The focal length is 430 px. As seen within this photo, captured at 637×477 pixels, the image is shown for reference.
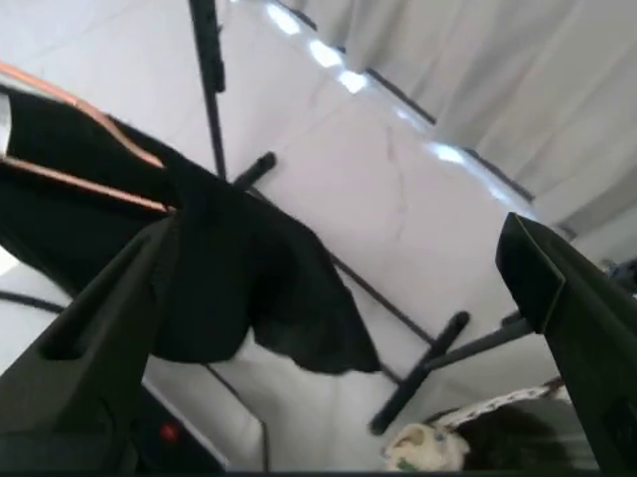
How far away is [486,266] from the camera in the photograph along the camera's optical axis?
1.266 meters

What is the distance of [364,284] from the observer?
1198 millimetres

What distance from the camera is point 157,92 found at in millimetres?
1385

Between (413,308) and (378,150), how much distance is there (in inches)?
20.52

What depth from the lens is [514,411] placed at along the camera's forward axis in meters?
0.952

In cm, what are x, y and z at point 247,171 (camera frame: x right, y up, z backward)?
(-21.1, 19.8, -126.8)

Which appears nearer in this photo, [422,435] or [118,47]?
[422,435]

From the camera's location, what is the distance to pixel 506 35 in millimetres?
1108

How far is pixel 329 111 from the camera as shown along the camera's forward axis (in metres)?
1.435

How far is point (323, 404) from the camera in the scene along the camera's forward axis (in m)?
1.062

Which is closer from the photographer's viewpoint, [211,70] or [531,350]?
[211,70]

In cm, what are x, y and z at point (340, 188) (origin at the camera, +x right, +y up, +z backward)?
(6.5, 15.2, -131.8)

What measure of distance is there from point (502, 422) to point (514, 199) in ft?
2.244

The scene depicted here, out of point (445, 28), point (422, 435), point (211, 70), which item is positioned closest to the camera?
point (422, 435)

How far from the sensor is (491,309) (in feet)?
3.995

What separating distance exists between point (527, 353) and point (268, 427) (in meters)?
0.717

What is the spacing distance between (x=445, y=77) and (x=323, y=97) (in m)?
0.395

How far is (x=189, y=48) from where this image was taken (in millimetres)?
1468

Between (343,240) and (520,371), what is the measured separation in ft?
1.944

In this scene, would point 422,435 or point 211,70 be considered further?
point 211,70

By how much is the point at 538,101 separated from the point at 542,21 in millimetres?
217

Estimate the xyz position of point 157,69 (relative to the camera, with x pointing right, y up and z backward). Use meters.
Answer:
(-0.542, 0.568, -1.423)

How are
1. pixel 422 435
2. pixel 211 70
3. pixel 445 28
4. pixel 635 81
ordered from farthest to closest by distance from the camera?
pixel 445 28
pixel 635 81
pixel 211 70
pixel 422 435
